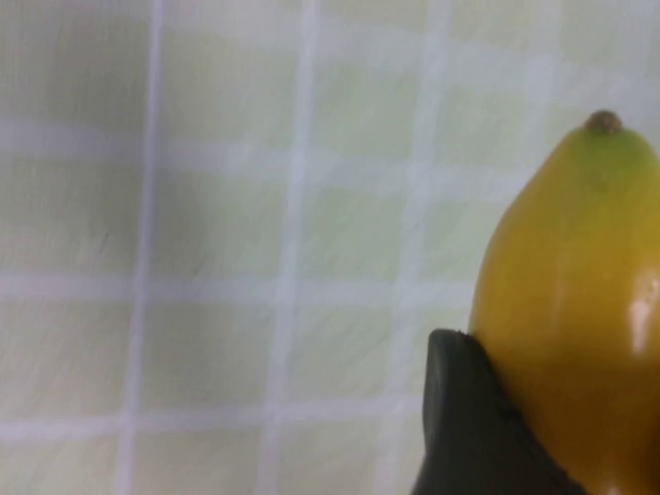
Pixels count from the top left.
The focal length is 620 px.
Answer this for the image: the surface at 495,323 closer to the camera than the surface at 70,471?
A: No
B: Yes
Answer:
B
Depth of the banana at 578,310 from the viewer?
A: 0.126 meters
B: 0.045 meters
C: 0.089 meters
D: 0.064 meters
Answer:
C
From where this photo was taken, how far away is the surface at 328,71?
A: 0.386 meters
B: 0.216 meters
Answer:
B
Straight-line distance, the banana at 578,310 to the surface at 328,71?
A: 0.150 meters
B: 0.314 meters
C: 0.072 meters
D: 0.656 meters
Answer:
A
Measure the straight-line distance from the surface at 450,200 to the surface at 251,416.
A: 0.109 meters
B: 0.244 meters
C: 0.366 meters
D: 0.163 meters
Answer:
A
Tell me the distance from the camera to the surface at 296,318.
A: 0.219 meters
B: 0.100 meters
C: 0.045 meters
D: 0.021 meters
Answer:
A
